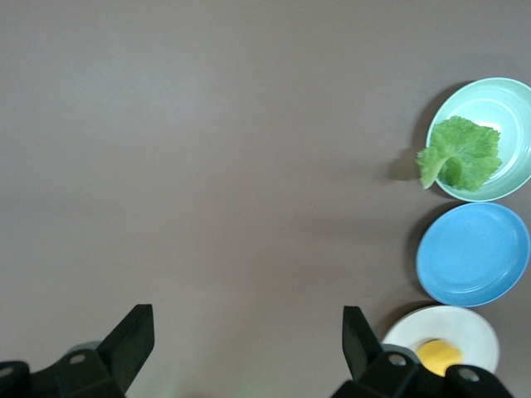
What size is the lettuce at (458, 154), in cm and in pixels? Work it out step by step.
Actual size ≈ 11.8 cm
Edges: (457, 188), (461, 117)
Size in the image = sqrt((461 - 457)^2 + (188 - 117)^2) = 71 px
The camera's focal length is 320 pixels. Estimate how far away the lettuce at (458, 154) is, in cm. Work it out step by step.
Distance = focal length * actual size / size in the image = 320 * 11.8 / 71 = 53.2 cm
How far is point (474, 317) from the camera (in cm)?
59.8
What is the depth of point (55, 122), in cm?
53.2
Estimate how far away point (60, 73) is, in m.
0.51
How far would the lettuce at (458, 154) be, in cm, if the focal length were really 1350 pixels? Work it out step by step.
Distance = focal length * actual size / size in the image = 1350 * 11.8 / 71 = 224.4 cm
